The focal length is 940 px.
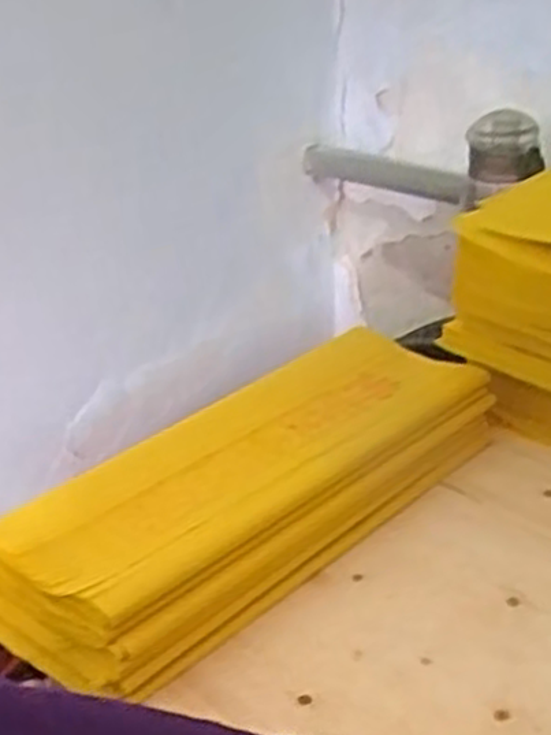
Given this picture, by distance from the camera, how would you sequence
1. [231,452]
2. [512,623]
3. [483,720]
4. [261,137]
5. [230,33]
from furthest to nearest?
1. [261,137]
2. [230,33]
3. [231,452]
4. [512,623]
5. [483,720]

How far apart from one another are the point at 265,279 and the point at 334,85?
0.866 feet

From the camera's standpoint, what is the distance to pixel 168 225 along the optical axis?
110.8 cm

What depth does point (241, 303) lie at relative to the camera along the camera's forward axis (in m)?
1.22

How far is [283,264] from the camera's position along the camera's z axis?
1265mm

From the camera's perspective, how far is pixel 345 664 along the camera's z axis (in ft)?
1.71

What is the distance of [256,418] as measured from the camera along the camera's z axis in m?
0.68

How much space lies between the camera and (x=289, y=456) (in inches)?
24.51

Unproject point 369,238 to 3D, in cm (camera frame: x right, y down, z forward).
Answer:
(12.7, -17.0, 127.5)

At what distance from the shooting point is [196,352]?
1.18 meters

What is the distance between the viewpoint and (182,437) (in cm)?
65.2

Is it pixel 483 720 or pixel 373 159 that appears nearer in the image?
pixel 483 720

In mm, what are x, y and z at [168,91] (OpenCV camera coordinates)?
(-106, -276, 986)

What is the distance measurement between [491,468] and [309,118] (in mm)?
682

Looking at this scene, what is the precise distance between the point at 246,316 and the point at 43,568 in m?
0.73

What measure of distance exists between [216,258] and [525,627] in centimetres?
73.9

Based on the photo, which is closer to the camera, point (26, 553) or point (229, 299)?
point (26, 553)

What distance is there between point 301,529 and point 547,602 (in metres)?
0.16

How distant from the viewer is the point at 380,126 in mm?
1225

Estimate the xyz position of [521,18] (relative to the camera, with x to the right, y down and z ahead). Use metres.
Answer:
(0.278, -0.391, 1.093)

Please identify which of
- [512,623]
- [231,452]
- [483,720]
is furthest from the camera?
[231,452]

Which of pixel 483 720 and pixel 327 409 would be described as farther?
pixel 327 409

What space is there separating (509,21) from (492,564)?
0.73 metres
